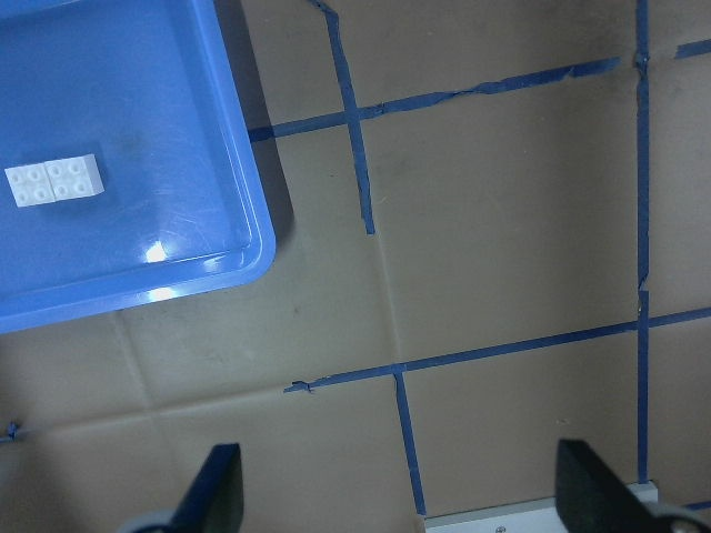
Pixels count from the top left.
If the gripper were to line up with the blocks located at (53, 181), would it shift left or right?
Left.
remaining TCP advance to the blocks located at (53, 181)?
Approx. 10.5 inches.
